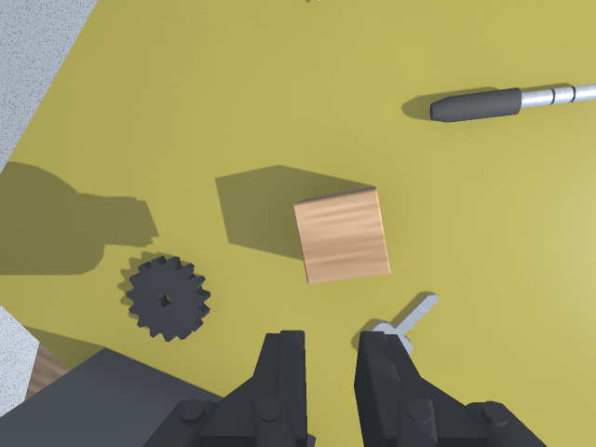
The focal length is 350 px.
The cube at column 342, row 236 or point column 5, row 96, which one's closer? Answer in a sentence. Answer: The nearer one is the cube at column 342, row 236.
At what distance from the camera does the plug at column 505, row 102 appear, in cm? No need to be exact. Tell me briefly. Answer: 15 cm or so.
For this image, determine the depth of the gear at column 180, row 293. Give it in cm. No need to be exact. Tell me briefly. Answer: 19 cm from the camera.
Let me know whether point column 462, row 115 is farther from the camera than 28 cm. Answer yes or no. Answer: No
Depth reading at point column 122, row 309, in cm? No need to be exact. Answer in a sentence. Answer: The depth is 21 cm.
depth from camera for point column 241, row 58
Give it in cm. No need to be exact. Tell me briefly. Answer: 18 cm.
